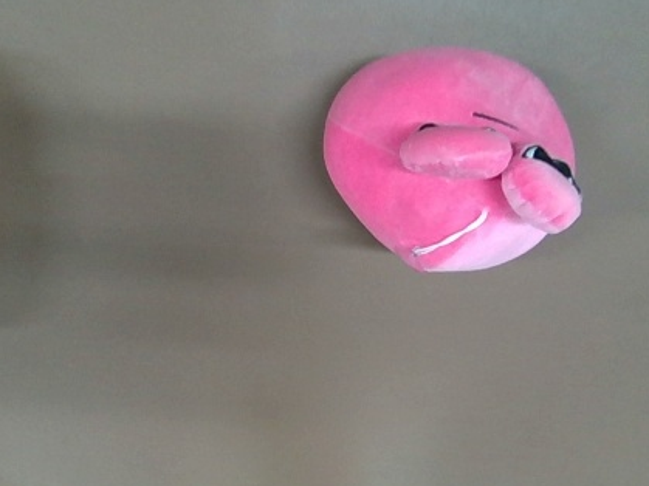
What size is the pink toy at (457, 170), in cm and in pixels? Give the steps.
Physical size ~ 16.2 cm
Endpoints: (403, 53), (500, 262)
Size in the image = sqrt((500 - 403)**2 + (262 - 53)**2) = 230 px
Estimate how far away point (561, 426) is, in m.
0.629
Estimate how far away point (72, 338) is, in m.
0.596
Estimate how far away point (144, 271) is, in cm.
56.5
